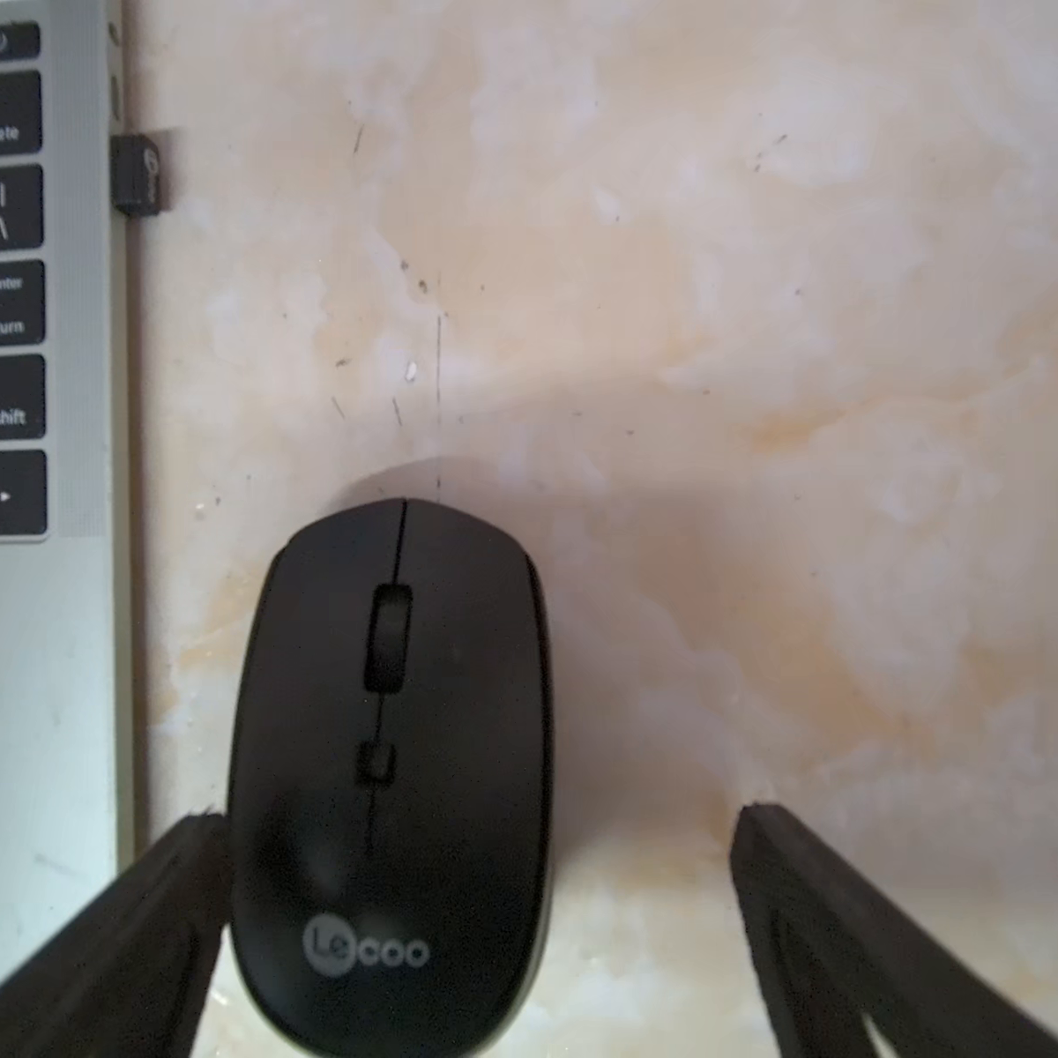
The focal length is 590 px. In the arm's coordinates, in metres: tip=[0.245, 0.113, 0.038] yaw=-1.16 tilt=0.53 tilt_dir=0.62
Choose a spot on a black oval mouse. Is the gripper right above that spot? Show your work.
Black oval mouse: at (394, 752)
Going straight down, the gripper lands at: (480, 858)
Offset right in the picture ≈ -0.014 m
Offset up in the picture ≈ 0.015 m
Picture right, in the arm's axes = (cos(yaw), sin(yaw)) = (cos(-1.16), sin(-1.16)) = (0.399, -0.917)
Picture up, in the arm's axes = (-sin(yaw), cos(yaw)) = (0.917, 0.399)
Move = offset right × picture right + offset up × picture up = -0.014 × (0.399, -0.917) + 0.015 × (0.917, 0.399) = (0.008, 0.019) m
Goal = tip + move = (0.245, 0.113) + (0.008, 0.019) = (0.253, 0.132) m
Distance to move = √(0.008² + 0.019²) = 0.021 m
Lined up (within 0.02 m)? 0.021 ≥ 0.02, so no
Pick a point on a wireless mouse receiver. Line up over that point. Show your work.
Wireless mouse receiver: at (137, 175)
Going straight down, the gripper lands at: (480, 858)
Offset right in the picture ≈ -0.079 m
Offset up in the picture ≈ 0.122 m
Picture right, in the arm's axes = (cos(yaw), sin(yaw)) = (cos(-1.16), sin(-1.16)) = (0.399, -0.917)
Picture up, in the arm's axes = (-sin(yaw), cos(yaw)) = (0.917, 0.399)
Move = offset right × picture right + offset up × picture up = -0.079 × (0.399, -0.917) + 0.122 × (0.917, 0.399) = (0.080, 0.121) m
Goal = tip + move = (0.245, 0.113) + (0.080, 0.121) = (0.325, 0.234) m
Distance to move = √(0.080² + 0.121²) = 0.145 m
Lined up to begin with (within 0.02 m)? 0.145 ≥ 0.02, so no
